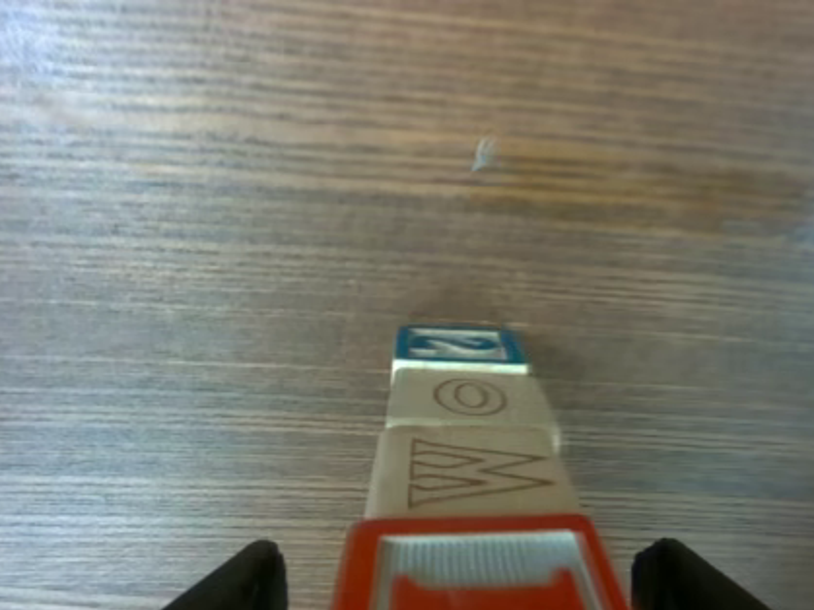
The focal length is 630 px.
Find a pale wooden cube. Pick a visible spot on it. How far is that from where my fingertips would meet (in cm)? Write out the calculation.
Where the fingertips would meet: pixel (465, 574), depth ≈ 9.5 cm
Pale wooden cube: pixel (451, 469), depth ≈ 9.2 cm
Ahead = object depth - fingertip depth = 9.2 - 9.5 = -0.3 cm
Right of the fingertips ≈ -0.2 cm
Down from the fingertips ≈ -1.7 cm
Distance = sqrt(ahead^2 + right^2 + down^2) = sqrt((-0.3)^2 + (-0.2)^2 + (-1.7)^2) = 1.7 cm
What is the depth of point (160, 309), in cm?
15.8
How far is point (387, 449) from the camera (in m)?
0.097
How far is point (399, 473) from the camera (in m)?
0.090
